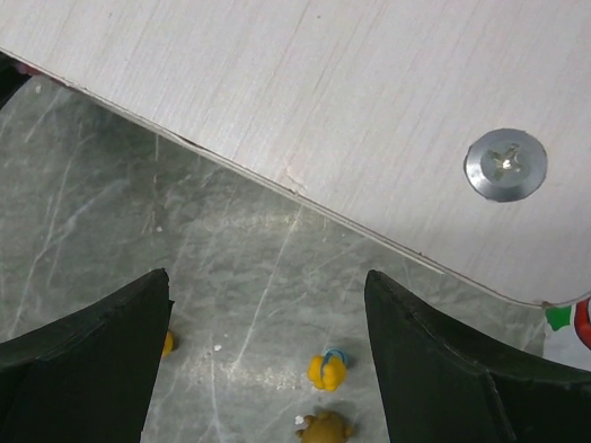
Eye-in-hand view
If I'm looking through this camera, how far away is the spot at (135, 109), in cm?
9.1
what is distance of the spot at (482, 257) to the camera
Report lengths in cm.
7.0
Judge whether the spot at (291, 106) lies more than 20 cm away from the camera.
no
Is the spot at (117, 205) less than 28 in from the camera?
yes
